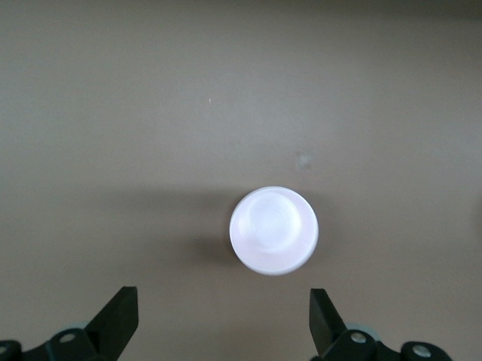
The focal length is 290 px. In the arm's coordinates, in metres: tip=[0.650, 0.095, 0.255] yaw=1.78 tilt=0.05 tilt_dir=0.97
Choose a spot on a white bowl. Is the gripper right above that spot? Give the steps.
White bowl: at (273, 226)
Where the gripper would land: (230, 204)
Gap right in the picture ≈ 0.063 m
Gap up in the picture ≈ -0.034 m
Picture right, in the arm's axes = (cos(yaw), sin(yaw)) = (cos(1.78), sin(1.78)) = (-0.208, 0.978)
Picture up, in the arm's axes = (-sin(yaw), cos(yaw)) = (-0.978, -0.208)
Move = gap right × picture right + gap up × picture up = 0.063 × (-0.208, 0.978) + (-0.034) × (-0.978, -0.208) = (0.020, 0.069) m
Target = tip + move = (0.650, 0.095) + (0.020, 0.069) = (0.670, 0.164) m
Distance to move = √(0.020² + 0.069²) = 0.072 m
Lined up (within 0.02 m)? 0.072 ≥ 0.02, so no
